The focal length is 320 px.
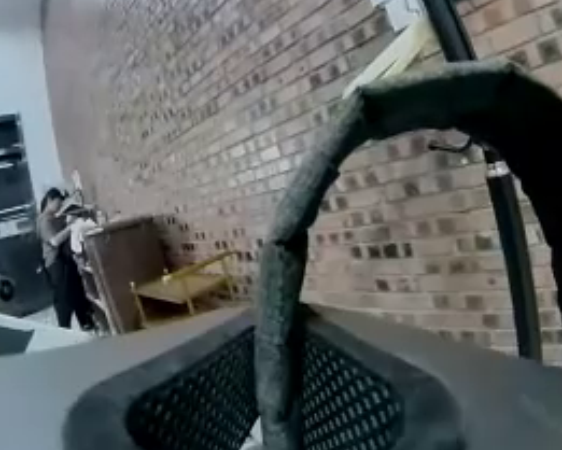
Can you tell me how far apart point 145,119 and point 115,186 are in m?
1.060

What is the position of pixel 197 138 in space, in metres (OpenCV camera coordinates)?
(-0.438, -0.434, 1.606)

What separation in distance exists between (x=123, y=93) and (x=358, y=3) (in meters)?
2.005

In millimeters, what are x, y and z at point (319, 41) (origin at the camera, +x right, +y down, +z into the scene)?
(128, -590, 939)

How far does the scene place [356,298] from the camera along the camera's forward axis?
1183mm

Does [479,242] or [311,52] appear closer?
[479,242]

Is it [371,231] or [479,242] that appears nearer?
[479,242]

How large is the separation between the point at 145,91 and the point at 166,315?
1.413 meters

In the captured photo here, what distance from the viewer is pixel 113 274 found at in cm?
188.3

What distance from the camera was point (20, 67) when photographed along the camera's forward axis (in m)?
4.313

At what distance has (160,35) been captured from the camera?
5.263 ft

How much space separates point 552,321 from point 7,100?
672.6 centimetres

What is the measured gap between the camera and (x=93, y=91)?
2.708 m

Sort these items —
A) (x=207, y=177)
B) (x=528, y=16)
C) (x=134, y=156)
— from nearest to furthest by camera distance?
(x=528, y=16), (x=207, y=177), (x=134, y=156)

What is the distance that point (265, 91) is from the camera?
1.175m

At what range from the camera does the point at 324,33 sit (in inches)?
36.14

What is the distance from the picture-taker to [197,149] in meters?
1.634

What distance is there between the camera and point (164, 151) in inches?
74.72

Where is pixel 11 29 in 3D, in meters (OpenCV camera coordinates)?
(-4.899, -3.198, 4.110)

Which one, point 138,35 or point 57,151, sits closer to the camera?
point 138,35

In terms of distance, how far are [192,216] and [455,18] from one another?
164.9 centimetres

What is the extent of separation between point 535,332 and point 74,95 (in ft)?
14.534

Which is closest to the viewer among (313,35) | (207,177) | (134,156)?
(313,35)
